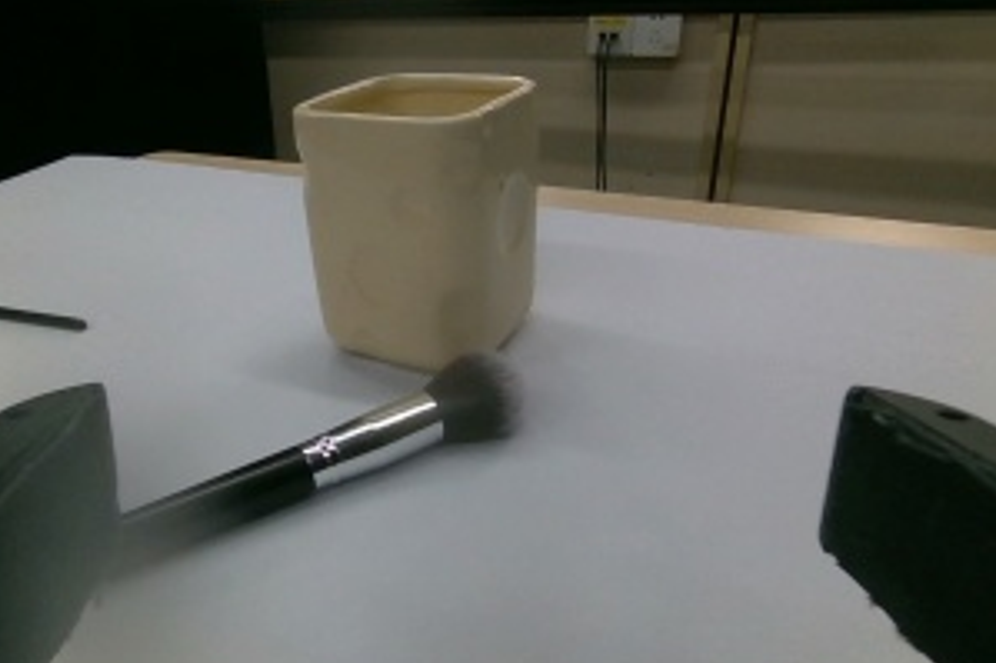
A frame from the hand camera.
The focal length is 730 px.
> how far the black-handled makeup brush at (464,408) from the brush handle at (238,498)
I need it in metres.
0.084 m
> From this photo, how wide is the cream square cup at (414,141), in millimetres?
95 mm
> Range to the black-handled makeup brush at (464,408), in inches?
10.3 in
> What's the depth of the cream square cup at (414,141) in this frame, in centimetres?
25.5 cm
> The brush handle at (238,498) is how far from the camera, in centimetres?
23.5 cm
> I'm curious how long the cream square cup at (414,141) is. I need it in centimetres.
13.4 cm
